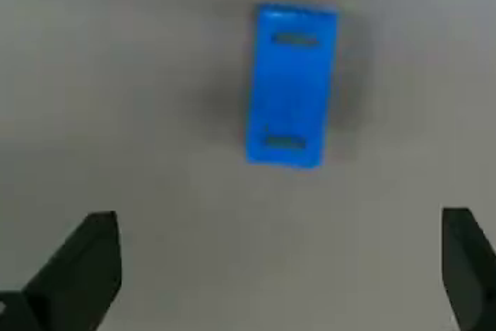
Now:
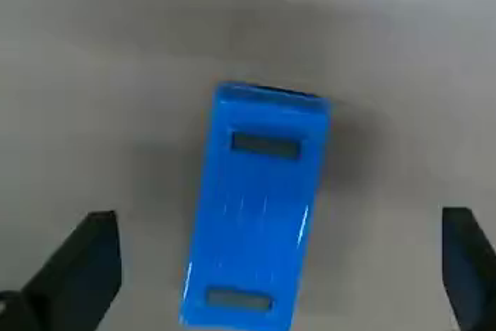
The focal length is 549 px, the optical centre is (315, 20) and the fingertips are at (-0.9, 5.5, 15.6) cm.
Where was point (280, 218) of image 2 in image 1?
[308, 88]
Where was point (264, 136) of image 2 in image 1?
[294, 36]
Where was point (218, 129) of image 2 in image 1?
[263, 32]
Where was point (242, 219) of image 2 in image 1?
[282, 88]
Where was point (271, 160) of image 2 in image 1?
[300, 49]
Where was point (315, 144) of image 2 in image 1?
[329, 39]
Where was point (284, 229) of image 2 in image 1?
[312, 94]
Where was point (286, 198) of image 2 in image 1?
[312, 75]
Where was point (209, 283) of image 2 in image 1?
[263, 132]
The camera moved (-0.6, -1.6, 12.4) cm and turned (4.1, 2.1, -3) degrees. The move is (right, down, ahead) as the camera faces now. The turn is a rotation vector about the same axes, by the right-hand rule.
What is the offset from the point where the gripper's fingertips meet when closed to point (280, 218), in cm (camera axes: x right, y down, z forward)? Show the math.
Match in image 1: (308, 88)
Lens distortion: small
Corrected for the turn = (308, 88) rotated by (-4.1, -2.1, 3) degrees = (283, 127)
Disparity in y = 127 − 218 = -91 px
Pixels from centre = 127 − 20 = 107 px
Depth = (focal length × move down − pixels from centre × move ahead) ÷ disparity = (549 × (-1.6) − 107 × 12.4) ÷ (-91) = (-878.4 − 1326.8) ÷ (-91) = -2205.2 ÷ (-91) = 24.2 cm
Right of the camera = (x − centre x) × depth ÷ focal length = (280 − 315) × 24.2 ÷ 549 = -1.5 cm
Down from the camera = (y − centre y) × depth ÷ focal length = (218 − 20) × 24.2 ÷ 549 = 8.7 cm
Offset = (right, down, depth) − fingertips = (-1.5, 8.7, 24.2) − (-0.9, 5.5, 15.6) = (-0.6, 3.2, 8.6) cm
Between the fingers? no
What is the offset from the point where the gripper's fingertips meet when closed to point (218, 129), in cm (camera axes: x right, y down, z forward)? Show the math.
Match in image 1: (263, 32)
Lens distortion: small
Corrected for the turn = (263, 32) rotated by (-4.1, -2.1, 3) degrees = (241, 68)
Disparity in y = 68 − 129 = -61 px
Pixels from centre = 68 − 20 = 48 px
Depth = (focal length × move down − pixels from centre × move ahead) ÷ disparity = (549 × (-1.6) − 48 × 12.4) ÷ (-61) = (-878.4 − 595.2) ÷ (-61) = -1473.6 ÷ (-61) = 24.2 cm
Right of the camera = (x − centre x) × depth ÷ focal length = (218 − 315) × 24.2 ÷ 549 = -4.3 cm
Down from the camera = (y − centre y) × depth ÷ focal length = (129 − 20) × 24.2 ÷ 549 = 4.8 cm
Offset = (right, down, depth) − fingertips = (-4.3, 4.8, 24.2) − (-0.9, 5.5, 15.6) = (-3.4, -0.7, 8.6) cm
Between the fingers? no
